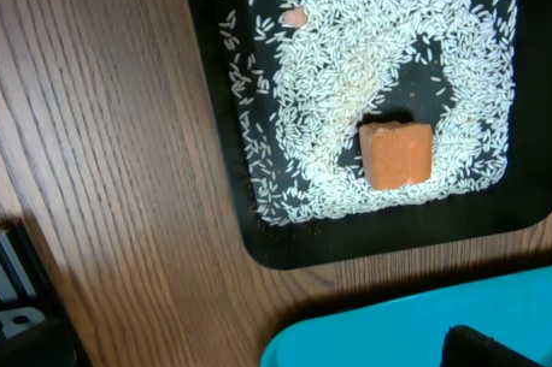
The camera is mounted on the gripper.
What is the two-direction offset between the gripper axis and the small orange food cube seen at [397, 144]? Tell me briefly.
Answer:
79 mm right and 4 mm up, roughly.
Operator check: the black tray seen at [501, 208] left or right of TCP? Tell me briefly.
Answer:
Looks like right.
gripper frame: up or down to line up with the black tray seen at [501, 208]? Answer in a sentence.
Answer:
Go down.
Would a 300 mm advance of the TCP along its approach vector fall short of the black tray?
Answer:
No.
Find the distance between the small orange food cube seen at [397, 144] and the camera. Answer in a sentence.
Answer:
That's 222 mm.
